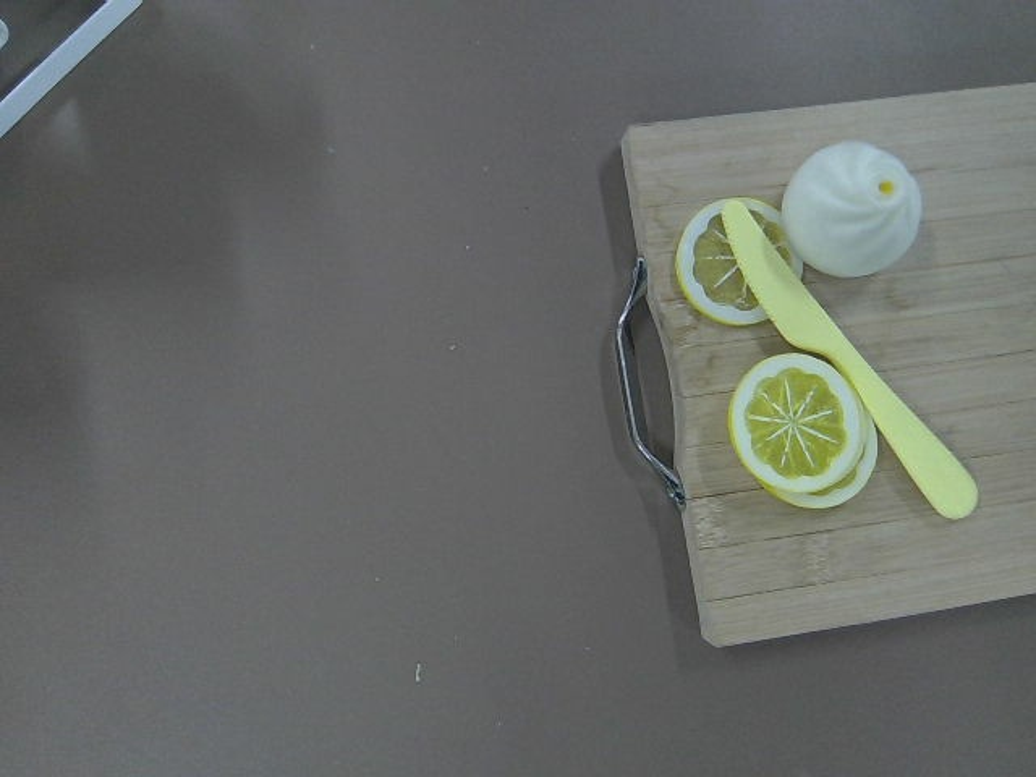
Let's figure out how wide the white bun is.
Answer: It measures about 5.7 centimetres.
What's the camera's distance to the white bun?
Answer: Depth: 31.4 centimetres.
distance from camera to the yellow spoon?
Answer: Looks like 33.3 centimetres.
